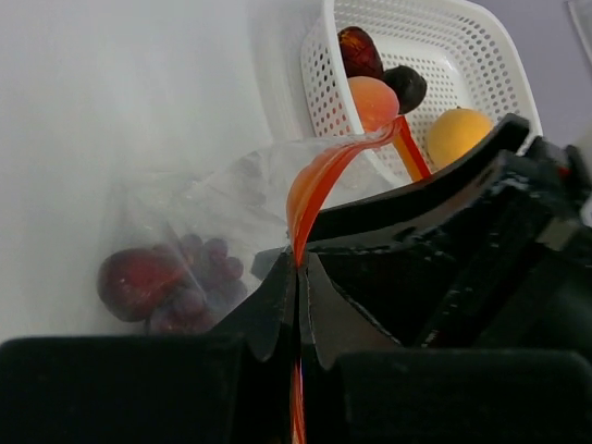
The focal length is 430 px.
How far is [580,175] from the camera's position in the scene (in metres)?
0.132

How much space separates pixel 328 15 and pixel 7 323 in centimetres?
35.5

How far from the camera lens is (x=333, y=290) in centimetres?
10.9

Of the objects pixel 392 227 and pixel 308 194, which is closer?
pixel 308 194

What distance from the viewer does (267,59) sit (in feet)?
1.468

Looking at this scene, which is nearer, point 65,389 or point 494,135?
point 65,389

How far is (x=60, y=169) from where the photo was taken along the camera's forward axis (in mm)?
316

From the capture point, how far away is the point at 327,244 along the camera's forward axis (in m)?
0.172

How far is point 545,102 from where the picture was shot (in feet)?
2.127

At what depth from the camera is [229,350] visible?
3.7 centimetres

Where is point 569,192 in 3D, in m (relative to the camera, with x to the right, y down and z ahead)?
(0.083, -0.009, 0.127)

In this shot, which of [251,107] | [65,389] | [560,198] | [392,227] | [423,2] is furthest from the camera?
[423,2]

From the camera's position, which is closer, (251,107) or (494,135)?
(494,135)

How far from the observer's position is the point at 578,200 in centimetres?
12.5

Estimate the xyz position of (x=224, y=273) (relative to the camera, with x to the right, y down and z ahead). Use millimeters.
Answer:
(-58, 42, 347)

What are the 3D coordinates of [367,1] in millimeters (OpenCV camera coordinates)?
(80, -247, 466)

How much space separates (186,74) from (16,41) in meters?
0.134

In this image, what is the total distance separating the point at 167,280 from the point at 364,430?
31.2 cm

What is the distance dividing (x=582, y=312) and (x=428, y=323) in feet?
0.158

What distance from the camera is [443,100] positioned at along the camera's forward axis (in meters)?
0.602

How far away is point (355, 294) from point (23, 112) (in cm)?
28.9

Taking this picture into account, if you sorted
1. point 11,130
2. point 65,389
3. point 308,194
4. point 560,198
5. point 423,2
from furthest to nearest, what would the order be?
point 423,2
point 11,130
point 308,194
point 560,198
point 65,389

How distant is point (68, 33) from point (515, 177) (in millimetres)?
361
